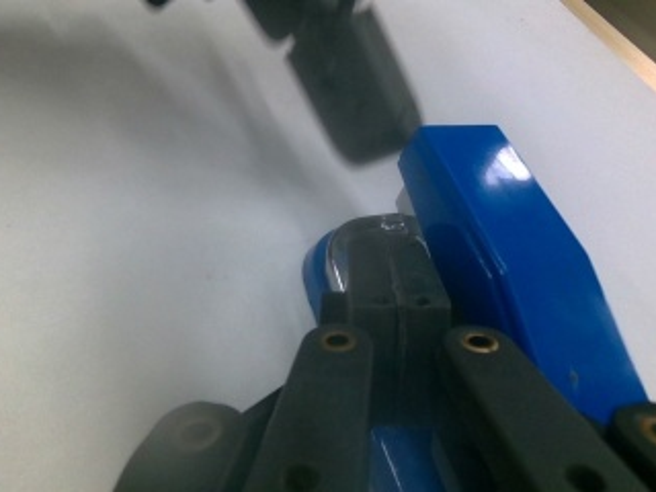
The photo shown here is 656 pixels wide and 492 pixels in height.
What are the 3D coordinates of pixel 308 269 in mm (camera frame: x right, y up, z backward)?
(-5, -7, -130)

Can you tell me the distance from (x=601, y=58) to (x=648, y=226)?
0.149 meters

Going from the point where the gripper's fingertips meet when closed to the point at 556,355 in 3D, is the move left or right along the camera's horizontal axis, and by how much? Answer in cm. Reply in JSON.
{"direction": "right", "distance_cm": 2.4}

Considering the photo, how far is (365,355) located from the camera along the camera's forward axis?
0.209 ft

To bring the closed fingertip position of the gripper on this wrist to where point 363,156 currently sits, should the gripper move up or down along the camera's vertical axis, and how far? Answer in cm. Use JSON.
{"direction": "up", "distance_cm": 3.2}

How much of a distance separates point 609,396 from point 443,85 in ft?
0.597

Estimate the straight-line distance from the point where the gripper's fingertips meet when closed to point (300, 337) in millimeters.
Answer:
28

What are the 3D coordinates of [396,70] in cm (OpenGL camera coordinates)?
(1.9, 4.8, -12.1)

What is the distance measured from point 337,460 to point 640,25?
1541 mm

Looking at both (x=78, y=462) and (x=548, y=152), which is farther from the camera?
(x=548, y=152)

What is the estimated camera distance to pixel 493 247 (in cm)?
8.0

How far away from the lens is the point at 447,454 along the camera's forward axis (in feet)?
0.218

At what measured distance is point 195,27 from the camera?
0.641 ft

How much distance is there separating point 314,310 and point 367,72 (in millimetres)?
64

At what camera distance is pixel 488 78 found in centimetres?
23.0

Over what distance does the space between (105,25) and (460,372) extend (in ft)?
0.636

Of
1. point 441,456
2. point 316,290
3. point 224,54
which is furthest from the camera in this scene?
point 224,54

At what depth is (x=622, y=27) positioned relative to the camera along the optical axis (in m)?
1.216

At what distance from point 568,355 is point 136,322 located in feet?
0.318

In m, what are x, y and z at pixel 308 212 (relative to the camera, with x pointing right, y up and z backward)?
(-0.006, 0.011, -0.148)

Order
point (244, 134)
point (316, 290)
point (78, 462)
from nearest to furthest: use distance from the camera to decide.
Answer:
point (78, 462), point (316, 290), point (244, 134)

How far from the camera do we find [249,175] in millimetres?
151

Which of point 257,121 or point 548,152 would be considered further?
point 548,152

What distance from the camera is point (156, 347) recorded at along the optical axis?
0.363 feet

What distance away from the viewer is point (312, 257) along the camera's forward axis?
131 millimetres

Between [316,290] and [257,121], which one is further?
[257,121]

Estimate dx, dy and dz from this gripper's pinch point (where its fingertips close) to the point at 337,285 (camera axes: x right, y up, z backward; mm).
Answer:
(-9, -4, 1)
